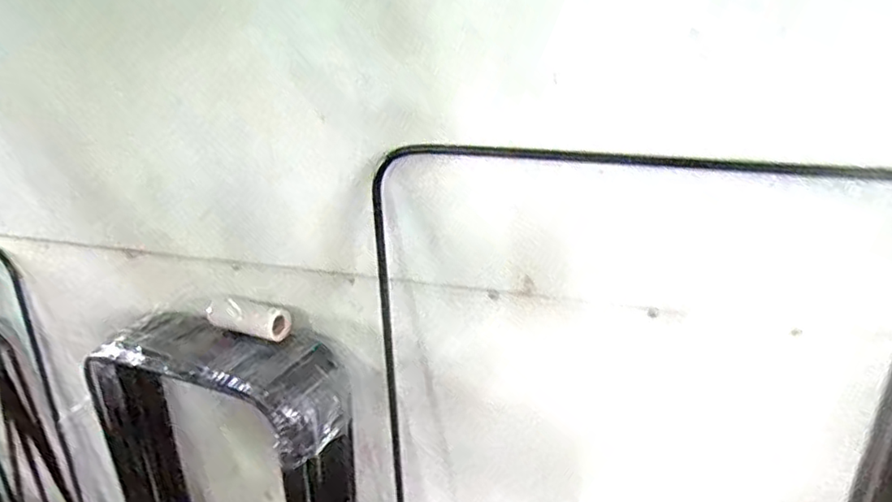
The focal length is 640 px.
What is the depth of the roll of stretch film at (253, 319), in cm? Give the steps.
Opposite edges: (205, 308), (291, 328)
Actual size ≈ 11.4 cm
Apparent size = sqrt((291 - 205)^2 + (328 - 308)^2) = 88 px
Distance = focal length * actual size / apparent size = 640 * 11.4 / 88 = 82.9 cm
